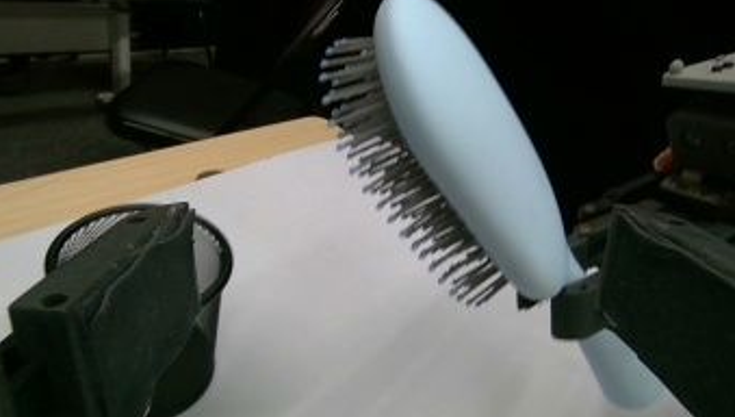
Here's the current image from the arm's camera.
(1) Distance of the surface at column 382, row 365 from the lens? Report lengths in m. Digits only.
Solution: 0.351
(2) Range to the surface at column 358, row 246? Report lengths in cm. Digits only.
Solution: 46.0
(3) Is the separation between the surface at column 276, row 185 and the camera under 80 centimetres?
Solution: Yes.
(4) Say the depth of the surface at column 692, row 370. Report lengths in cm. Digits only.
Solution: 7.4
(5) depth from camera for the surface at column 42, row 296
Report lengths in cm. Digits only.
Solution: 6.2
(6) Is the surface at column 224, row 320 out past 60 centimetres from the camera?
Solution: No.
